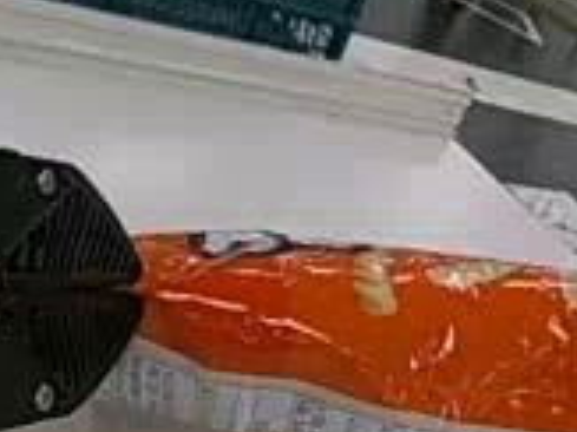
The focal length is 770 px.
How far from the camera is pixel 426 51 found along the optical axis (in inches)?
168.17

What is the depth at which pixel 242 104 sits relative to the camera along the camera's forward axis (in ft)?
2.004

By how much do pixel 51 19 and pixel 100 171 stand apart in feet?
0.465

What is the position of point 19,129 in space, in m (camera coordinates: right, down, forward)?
(-0.151, -0.048, 0.463)

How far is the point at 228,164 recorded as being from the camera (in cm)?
51.9

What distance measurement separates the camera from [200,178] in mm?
490

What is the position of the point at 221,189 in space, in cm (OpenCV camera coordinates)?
(-4.0, -1.6, 48.7)

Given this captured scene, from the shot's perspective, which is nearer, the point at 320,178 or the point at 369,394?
the point at 369,394

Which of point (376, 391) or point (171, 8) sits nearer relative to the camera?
point (376, 391)

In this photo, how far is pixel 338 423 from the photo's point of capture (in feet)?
0.815

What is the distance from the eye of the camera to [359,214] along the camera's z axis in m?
0.528

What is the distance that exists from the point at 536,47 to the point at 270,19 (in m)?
5.501

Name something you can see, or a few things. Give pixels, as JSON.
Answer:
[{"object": "snack bag", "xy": [433, 341]}]

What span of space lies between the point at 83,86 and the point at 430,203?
260 mm

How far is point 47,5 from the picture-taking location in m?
0.533

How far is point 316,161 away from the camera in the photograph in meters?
0.574

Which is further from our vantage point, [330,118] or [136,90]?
[330,118]

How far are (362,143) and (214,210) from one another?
214mm
